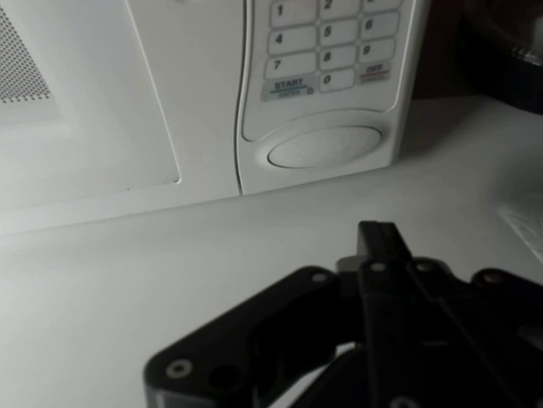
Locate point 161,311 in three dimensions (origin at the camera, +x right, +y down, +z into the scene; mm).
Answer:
(-58, 58, 226)

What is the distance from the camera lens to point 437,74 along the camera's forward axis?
338mm

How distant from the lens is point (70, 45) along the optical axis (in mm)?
165

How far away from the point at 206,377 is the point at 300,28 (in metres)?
0.142

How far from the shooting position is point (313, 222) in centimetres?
25.5

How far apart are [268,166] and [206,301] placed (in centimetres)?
8.1

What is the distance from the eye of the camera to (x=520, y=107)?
0.298 m

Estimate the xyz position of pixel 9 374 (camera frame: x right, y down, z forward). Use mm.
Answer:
(-128, 83, 212)

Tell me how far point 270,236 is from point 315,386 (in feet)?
0.552

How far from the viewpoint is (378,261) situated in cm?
12.9

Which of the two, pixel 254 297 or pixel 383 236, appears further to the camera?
pixel 383 236

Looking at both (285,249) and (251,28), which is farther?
(285,249)

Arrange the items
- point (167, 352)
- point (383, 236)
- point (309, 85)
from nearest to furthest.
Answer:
1. point (167, 352)
2. point (383, 236)
3. point (309, 85)

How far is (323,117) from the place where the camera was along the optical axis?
21.2 centimetres

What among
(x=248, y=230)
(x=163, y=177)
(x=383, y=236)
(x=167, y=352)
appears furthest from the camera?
(x=248, y=230)

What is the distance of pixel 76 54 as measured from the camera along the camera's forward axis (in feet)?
0.553

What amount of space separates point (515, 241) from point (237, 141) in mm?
169

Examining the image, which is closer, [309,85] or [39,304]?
[309,85]

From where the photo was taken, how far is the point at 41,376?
0.210 m

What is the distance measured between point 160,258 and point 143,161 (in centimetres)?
6.2

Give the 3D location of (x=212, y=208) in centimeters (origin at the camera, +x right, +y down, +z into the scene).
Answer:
(-3.7, 0.3, 26.9)

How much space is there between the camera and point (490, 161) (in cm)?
27.4

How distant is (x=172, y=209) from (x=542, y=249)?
0.223m
